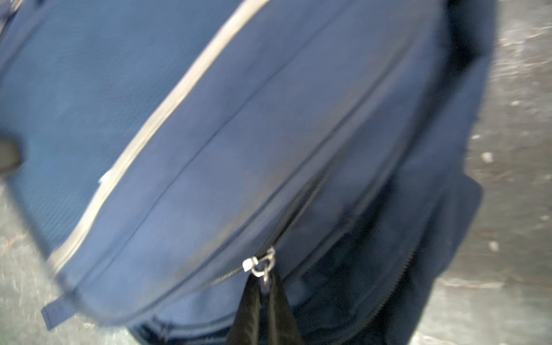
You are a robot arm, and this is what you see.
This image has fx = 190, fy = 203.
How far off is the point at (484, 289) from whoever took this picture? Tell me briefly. Looks like 0.131 m.
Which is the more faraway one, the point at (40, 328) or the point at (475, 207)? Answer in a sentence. That's the point at (40, 328).
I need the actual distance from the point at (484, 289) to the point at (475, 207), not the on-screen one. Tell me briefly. Just about 0.051 m.
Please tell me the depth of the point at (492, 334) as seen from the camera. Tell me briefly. 0.128 m.
